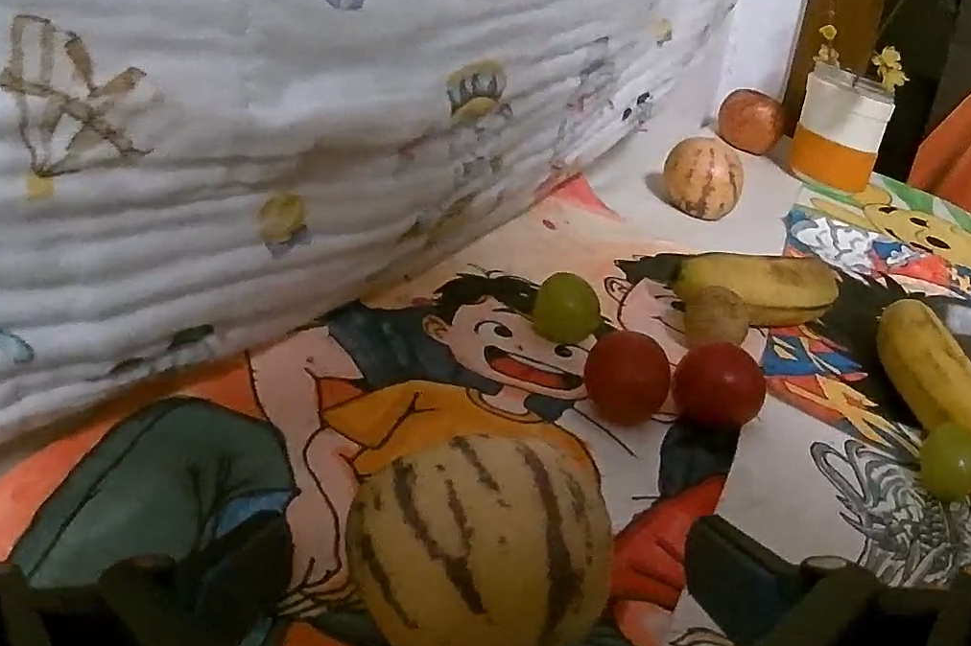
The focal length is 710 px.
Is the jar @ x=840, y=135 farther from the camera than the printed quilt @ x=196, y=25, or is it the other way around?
jar
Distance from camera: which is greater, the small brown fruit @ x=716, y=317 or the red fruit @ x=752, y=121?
red fruit
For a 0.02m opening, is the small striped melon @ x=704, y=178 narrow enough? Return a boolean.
False
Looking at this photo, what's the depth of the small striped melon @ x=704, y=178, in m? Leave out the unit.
0.413
